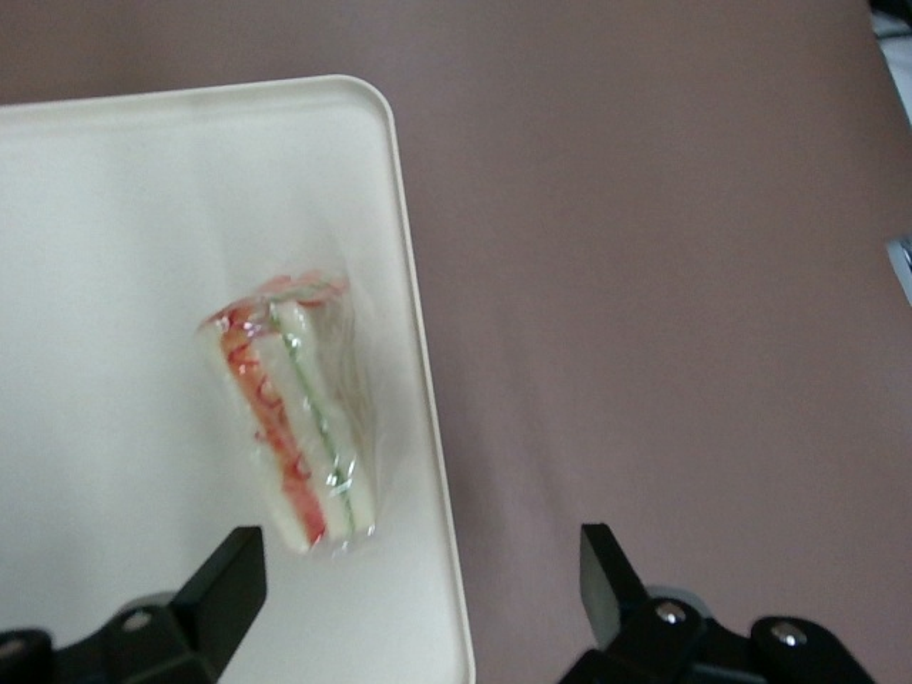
In this wrist-cam shot, should you move up or down to point straight at the cream tray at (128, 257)?
Up.
how far forward along the tool axis is the cream tray relative to the finger tips
Approx. 174 mm.
For alignment with the sandwich, how should the TCP move across and up or down in its own frame?
Left: 64 mm; up: 6 mm.
Give the lateral move that would center the gripper on the cream tray.
Left: 186 mm.
Forward distance along the approach axis, fingertips to the sandwich?
Approx. 82 mm.
